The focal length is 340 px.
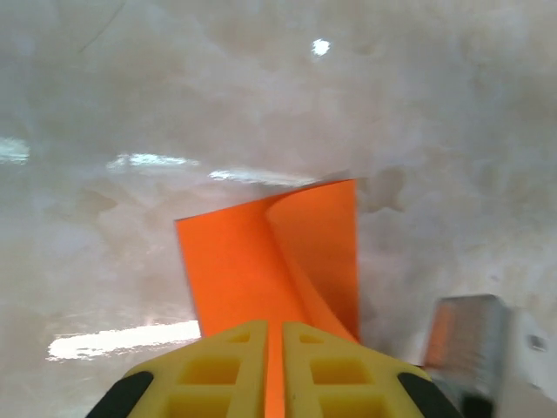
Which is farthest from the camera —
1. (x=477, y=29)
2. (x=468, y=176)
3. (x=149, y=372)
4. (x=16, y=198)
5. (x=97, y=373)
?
(x=468, y=176)

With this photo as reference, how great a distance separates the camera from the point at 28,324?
0.127 m

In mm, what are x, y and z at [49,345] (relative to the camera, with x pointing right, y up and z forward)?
(-87, -52, 132)

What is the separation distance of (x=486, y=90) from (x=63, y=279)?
271 mm

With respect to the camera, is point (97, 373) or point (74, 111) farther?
point (97, 373)

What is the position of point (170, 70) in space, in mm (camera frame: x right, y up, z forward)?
(-40, 56, 134)

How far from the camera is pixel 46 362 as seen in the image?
0.435ft

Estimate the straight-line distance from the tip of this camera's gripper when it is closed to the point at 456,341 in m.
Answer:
0.067

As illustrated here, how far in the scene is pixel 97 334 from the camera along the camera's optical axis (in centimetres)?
14.0

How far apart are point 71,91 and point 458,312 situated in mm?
159

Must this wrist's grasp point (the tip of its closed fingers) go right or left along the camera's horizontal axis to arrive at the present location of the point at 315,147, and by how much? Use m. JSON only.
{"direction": "right", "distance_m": 0.021}

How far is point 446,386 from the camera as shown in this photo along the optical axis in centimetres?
10.7

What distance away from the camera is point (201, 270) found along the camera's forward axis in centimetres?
15.6

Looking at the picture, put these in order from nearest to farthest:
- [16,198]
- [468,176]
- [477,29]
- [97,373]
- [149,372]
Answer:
1. [149,372]
2. [16,198]
3. [97,373]
4. [477,29]
5. [468,176]

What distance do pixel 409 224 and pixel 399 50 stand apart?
0.339 ft

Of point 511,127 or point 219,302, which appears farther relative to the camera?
point 511,127

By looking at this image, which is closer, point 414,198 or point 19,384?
point 19,384

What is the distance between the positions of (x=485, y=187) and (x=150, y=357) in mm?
249

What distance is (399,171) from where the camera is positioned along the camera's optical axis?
20.5cm

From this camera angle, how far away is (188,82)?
13.8 cm

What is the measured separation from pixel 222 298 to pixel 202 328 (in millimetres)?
17

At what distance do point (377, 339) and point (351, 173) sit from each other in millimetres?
115

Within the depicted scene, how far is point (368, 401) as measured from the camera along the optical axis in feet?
0.193

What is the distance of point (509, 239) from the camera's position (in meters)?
0.284

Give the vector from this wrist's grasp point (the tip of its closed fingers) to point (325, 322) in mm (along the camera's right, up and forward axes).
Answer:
(29, -27, 96)

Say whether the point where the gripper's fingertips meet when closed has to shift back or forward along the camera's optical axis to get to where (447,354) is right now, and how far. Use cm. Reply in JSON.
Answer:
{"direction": "forward", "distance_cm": 2.1}

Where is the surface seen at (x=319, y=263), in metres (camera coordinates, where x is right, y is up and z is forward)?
(0.026, -0.028, 0.189)
